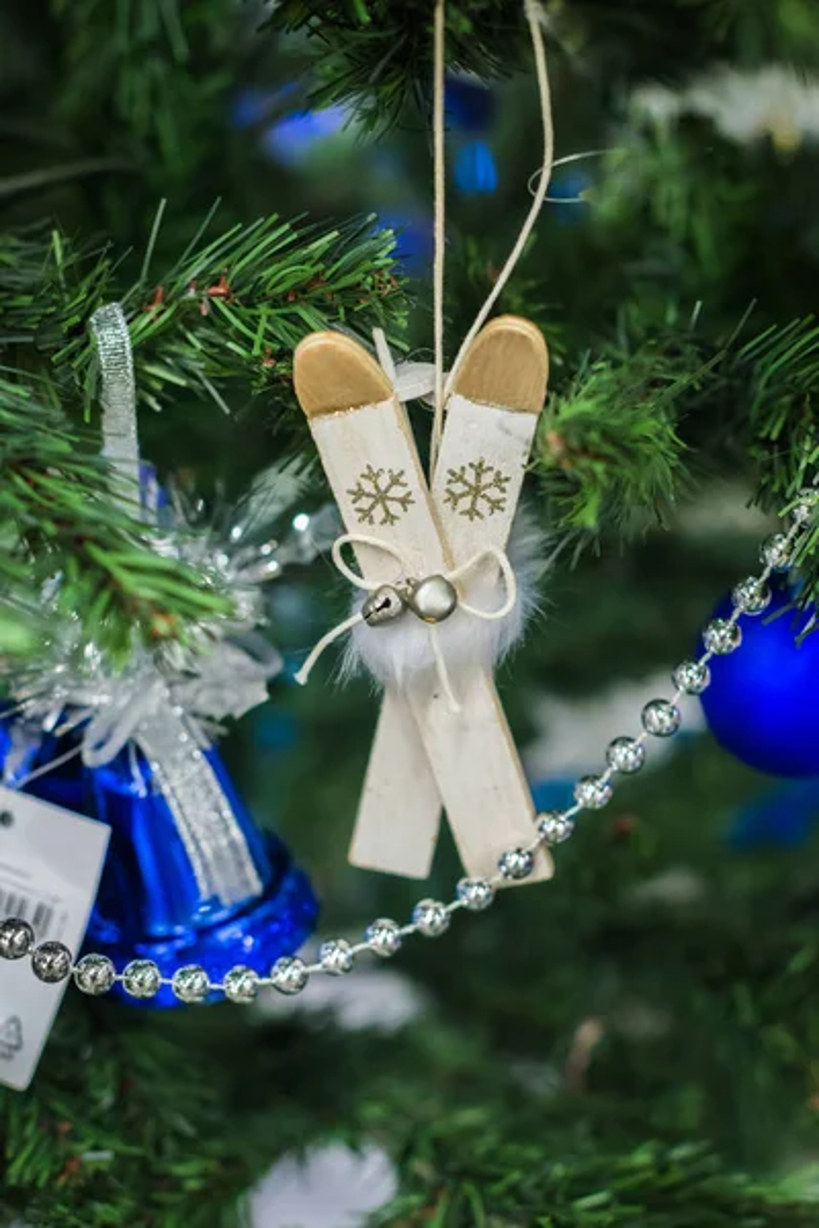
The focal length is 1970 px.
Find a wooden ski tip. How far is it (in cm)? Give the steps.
Location: (506, 367)
Edges: (488, 404), (527, 320)
Size in the image = √((527 - 488)² + (404 - 320)²) = 93 px
True size ≈ 1.8 cm
Depth = focal length · true size / size in the image = 1970 · 1.8 / 93 = 38.1 cm
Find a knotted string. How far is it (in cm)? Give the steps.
Location: (410, 582)
Edges: (318, 641), (516, 590)
Size in the image = √((516 - 318)² + (641 - 590)²) = 204 px
True size ≈ 4.1 cm
Depth = focal length · true size / size in the image = 1970 · 4.1 / 204 = 39.6 cm
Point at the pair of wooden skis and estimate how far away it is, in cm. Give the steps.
Location: (435, 545)
Edges: (467, 872), (484, 328)
Size in the image = √((484 - 467)² + (872 - 328)²) = 544 px
True size ≈ 11.0 cm
Depth = focal length · true size / size in the image = 1970 · 11.0 / 544 = 39.8 cm
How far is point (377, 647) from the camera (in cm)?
40.3
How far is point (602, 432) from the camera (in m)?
0.361
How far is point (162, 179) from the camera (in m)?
0.521
